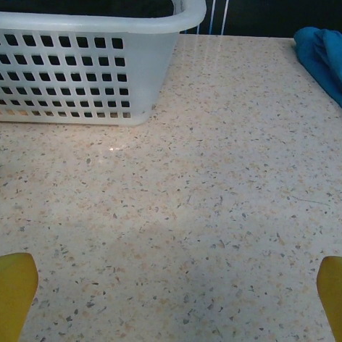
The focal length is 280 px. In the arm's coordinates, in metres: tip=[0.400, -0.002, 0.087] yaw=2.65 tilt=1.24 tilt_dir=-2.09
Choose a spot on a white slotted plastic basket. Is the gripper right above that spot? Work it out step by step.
White slotted plastic basket: at (48, 67)
Going straight down, the gripper lands at: (166, 332)
Gap right in the image ≈ -0.084 m
Gap up in the image ≈ 0.134 m
Image right, in the arm's axes = (cos(yaw), sin(yaw)) = (cos(2.65), sin(2.65)) = (-0.882, 0.472)
Image up, in the arm's axes = (-sin(yaw), cos(yaw)) = (-0.472, -0.882)
Move = gap right × image right + gap up × image up = -0.084 × (-0.882, 0.472) + 0.134 × (-0.472, -0.882) = (0.011, -0.158) m
Goal = tip + move = (0.400, -0.002) + (0.011, -0.158) = (0.411, -0.160) m
Length of the move = √(0.011² + (-0.158)²) = 0.158 m
Lined up (within 0.02 m)? 0.158 ≥ 0.02, so no
